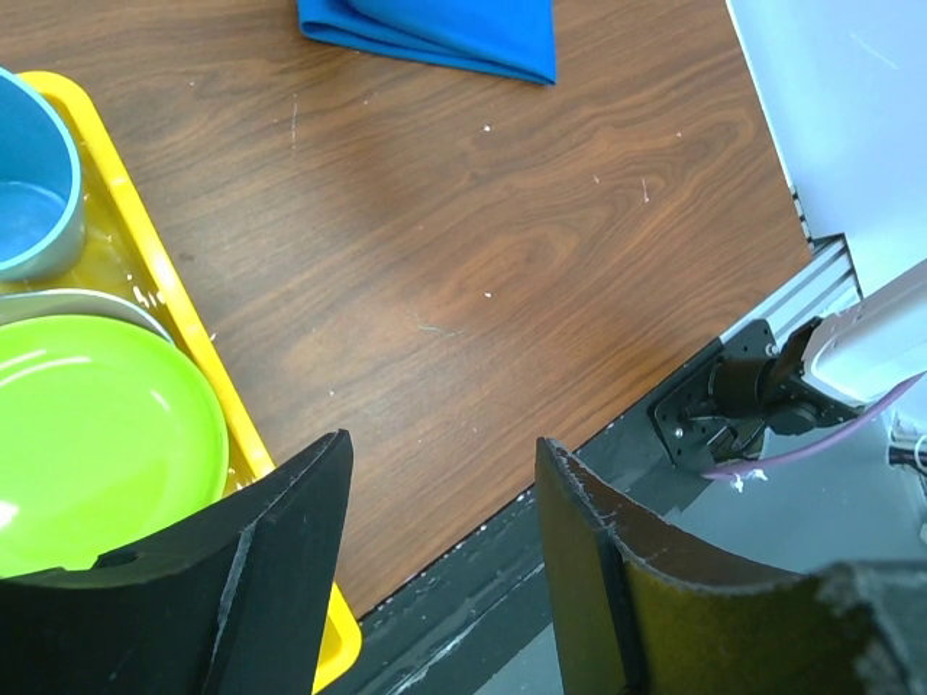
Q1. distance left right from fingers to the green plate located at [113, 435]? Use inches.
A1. left by 7.0 inches

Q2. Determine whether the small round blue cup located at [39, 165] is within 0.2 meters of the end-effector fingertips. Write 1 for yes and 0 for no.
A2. 0

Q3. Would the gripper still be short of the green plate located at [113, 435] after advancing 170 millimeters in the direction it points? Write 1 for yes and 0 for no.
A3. 0

